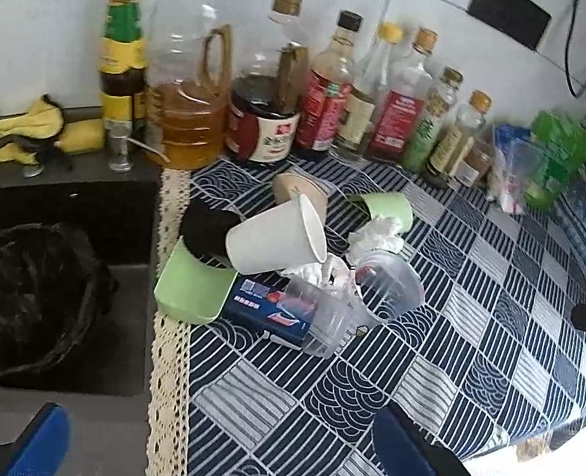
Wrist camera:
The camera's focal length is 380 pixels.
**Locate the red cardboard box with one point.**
I can't answer that: there isn't a red cardboard box in the photo.

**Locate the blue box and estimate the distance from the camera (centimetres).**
(271, 307), 38.6 cm

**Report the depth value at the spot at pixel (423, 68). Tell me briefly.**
Around 53.0 cm.

